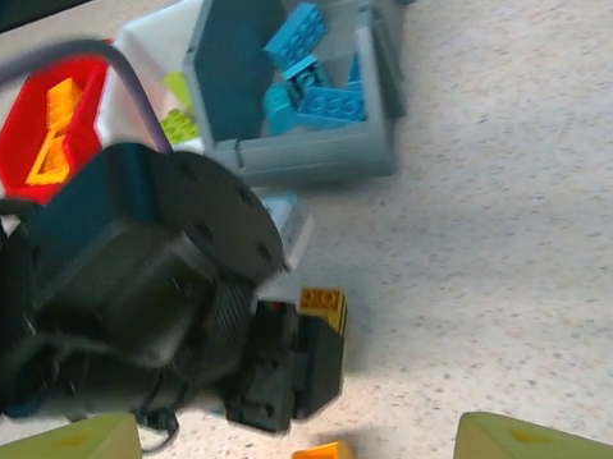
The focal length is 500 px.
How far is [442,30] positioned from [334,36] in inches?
4.20

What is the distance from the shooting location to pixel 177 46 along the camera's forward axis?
55.1 centimetres

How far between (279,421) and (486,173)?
9.73 inches

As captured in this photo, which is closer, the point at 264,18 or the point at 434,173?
the point at 434,173

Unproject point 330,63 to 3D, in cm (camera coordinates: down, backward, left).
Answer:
(-16.2, -49.6, -2.3)

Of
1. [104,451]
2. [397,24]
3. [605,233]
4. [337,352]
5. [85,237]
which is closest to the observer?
[104,451]

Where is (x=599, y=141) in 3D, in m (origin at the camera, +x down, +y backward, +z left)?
(-0.062, -0.361, -0.207)

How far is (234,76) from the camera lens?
44.8 cm

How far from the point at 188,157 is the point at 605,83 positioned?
13.54 inches

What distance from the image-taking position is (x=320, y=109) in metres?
0.44

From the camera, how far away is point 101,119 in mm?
471

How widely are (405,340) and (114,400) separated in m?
0.21

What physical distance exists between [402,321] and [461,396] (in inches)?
2.51

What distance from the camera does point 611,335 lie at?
0.30 meters

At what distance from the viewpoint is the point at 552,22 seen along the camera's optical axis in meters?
0.42

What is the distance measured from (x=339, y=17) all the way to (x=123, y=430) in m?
0.51

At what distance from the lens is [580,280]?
32.3 centimetres

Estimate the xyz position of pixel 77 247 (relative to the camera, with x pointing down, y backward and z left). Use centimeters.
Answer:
(0.5, -14.2, 6.6)

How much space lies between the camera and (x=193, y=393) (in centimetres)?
22.3

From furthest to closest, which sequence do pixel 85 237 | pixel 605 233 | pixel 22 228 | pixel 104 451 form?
pixel 605 233, pixel 22 228, pixel 85 237, pixel 104 451

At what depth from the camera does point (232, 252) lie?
0.16 metres

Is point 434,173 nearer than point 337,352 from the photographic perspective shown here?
No
